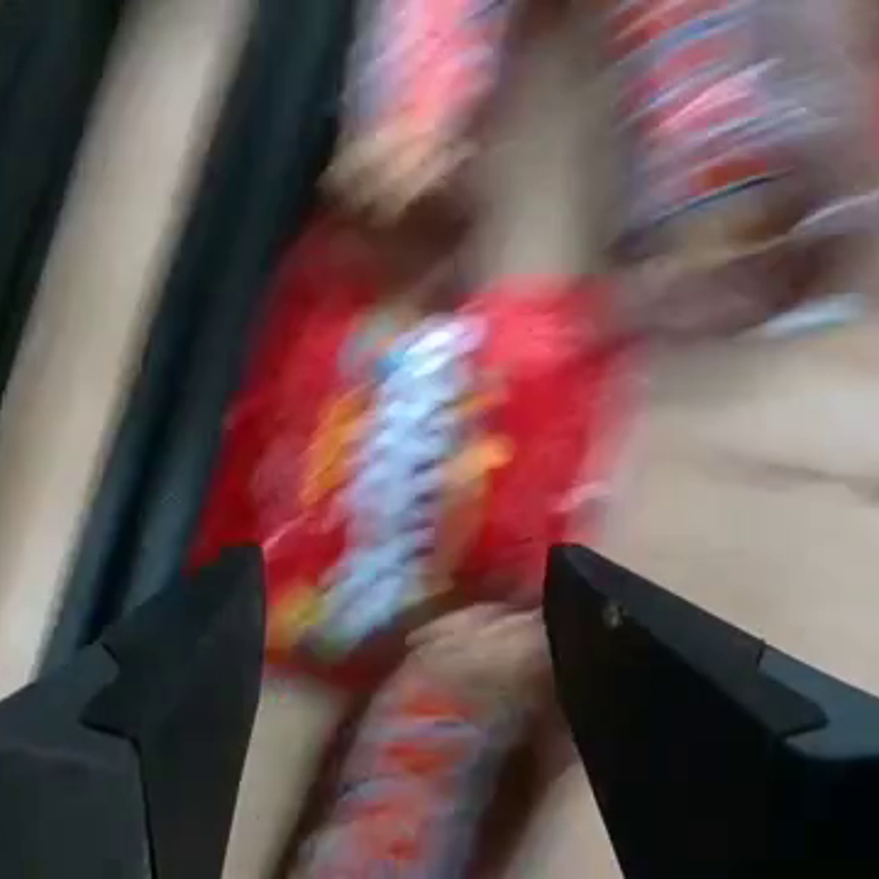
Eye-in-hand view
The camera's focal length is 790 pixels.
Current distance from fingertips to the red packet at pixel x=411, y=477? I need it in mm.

35 millimetres.

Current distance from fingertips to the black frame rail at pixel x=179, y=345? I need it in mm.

68 millimetres.

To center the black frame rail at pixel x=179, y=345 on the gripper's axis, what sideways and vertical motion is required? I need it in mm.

Left by 41 millimetres and up by 22 millimetres.

